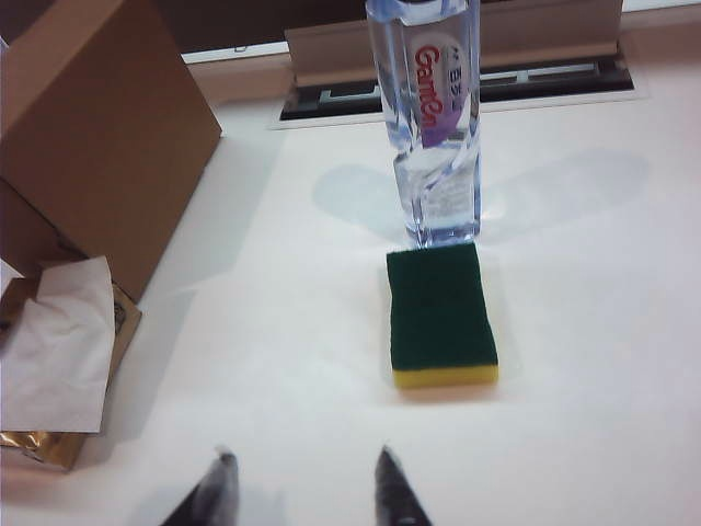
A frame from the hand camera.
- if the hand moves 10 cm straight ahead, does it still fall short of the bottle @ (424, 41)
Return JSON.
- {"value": true}
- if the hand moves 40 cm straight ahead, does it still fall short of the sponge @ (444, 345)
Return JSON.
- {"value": false}
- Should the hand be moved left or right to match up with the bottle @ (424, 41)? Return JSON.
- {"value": "right"}
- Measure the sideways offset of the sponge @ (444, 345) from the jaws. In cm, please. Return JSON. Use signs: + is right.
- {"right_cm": 6.3}
